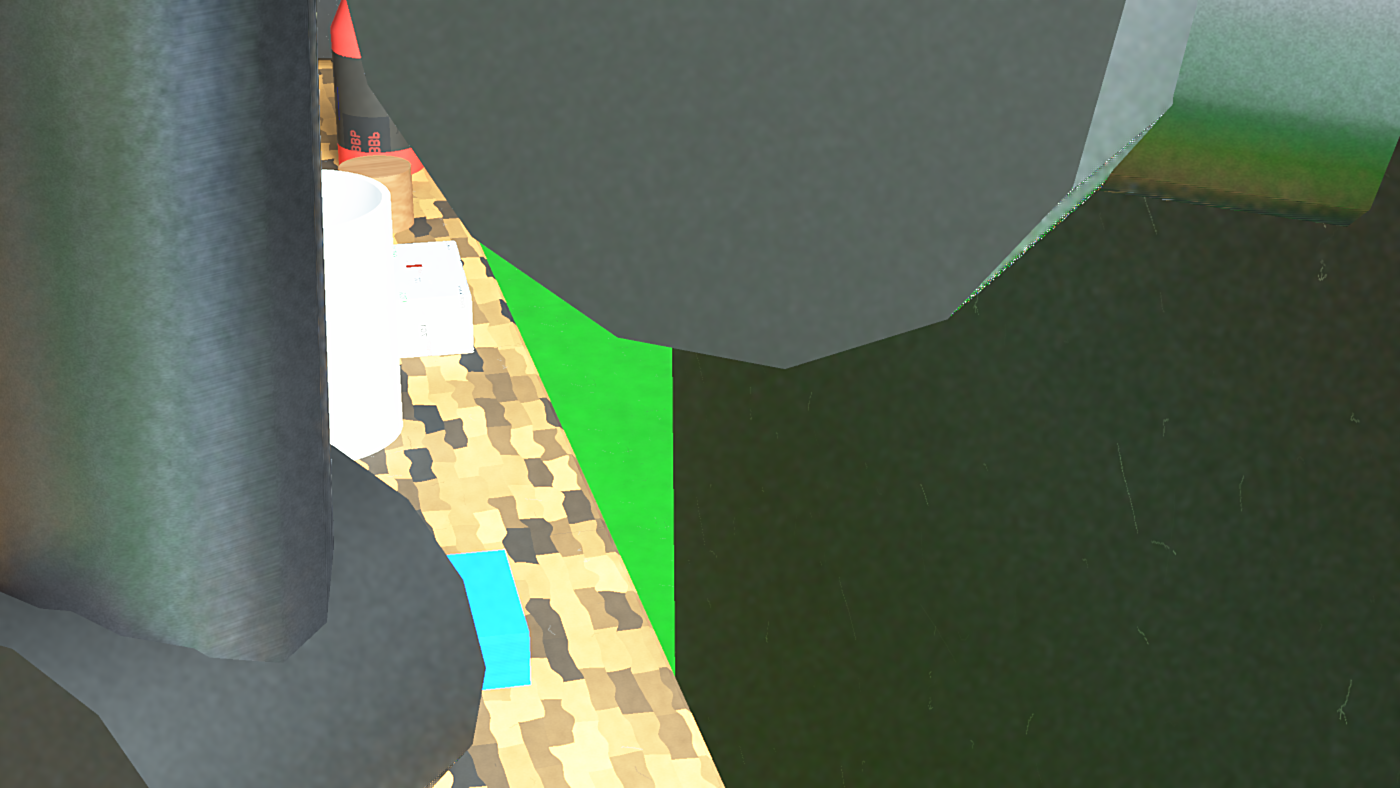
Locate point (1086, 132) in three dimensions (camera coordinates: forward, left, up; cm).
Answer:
(29.4, -4.4, 3.0)

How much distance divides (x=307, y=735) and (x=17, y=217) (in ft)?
0.45

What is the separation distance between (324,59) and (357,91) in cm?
23.0

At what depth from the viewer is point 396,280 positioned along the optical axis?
1.17 metres

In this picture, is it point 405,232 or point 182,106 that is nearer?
point 182,106

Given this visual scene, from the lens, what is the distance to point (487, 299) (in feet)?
4.03

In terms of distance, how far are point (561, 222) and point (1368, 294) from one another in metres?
0.57

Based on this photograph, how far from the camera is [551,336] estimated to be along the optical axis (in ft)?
11.53

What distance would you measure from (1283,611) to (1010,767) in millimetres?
350

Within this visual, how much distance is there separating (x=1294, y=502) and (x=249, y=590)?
18.41 inches

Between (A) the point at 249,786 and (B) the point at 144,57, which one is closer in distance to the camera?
(B) the point at 144,57

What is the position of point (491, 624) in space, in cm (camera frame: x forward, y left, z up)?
(88.8, 7.2, -7.9)

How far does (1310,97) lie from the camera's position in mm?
322

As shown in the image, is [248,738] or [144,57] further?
[248,738]

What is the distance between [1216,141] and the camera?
0.33 metres

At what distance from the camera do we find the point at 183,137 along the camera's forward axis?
20.49 inches

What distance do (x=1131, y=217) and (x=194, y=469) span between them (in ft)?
1.89

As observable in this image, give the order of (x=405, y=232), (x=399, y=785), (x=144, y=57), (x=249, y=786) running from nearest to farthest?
(x=144, y=57)
(x=249, y=786)
(x=399, y=785)
(x=405, y=232)

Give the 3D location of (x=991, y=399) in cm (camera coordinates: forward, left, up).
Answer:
(124.0, -14.0, -0.3)

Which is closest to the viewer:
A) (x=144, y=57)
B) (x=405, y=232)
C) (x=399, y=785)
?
(x=144, y=57)

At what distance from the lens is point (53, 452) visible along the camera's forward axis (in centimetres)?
54.7

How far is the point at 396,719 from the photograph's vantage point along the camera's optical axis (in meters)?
0.61

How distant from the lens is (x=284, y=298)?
0.55 m
